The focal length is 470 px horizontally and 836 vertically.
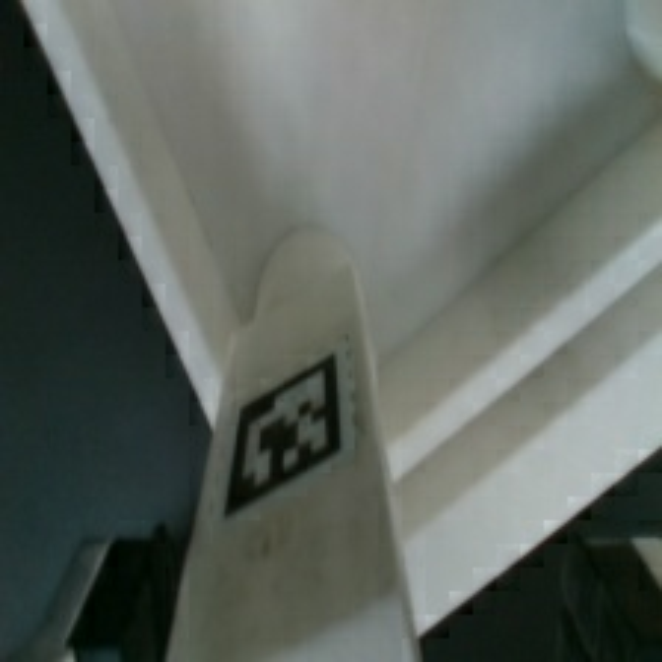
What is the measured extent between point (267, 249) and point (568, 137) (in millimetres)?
89

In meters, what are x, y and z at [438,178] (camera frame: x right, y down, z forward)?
(0.030, -0.024, 0.136)

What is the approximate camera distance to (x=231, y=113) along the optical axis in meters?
0.129

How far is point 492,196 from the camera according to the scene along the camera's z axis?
0.138 metres

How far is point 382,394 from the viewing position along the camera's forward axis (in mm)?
142

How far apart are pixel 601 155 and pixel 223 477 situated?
0.118m

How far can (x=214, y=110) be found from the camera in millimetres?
128

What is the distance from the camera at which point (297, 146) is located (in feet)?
0.433

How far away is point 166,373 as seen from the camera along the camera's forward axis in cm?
14.9

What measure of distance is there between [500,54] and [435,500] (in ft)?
0.235

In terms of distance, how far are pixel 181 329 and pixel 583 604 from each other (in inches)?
3.58

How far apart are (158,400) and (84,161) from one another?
0.151 ft

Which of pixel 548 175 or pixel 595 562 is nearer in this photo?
pixel 595 562

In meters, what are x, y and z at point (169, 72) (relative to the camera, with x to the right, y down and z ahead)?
(-0.044, -0.038, 0.126)

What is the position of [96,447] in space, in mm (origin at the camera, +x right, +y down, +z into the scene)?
(-79, 23, 154)

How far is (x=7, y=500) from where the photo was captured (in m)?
0.158

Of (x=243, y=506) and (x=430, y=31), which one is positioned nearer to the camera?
(x=243, y=506)

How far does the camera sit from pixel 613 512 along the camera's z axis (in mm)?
170

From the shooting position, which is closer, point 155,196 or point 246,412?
point 246,412

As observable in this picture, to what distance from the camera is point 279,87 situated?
0.128 meters

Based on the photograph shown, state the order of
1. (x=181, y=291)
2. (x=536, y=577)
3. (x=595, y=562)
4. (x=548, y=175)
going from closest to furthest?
1. (x=595, y=562)
2. (x=181, y=291)
3. (x=548, y=175)
4. (x=536, y=577)

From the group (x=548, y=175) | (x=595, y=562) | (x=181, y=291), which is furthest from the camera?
(x=548, y=175)

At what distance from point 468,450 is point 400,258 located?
0.037 m
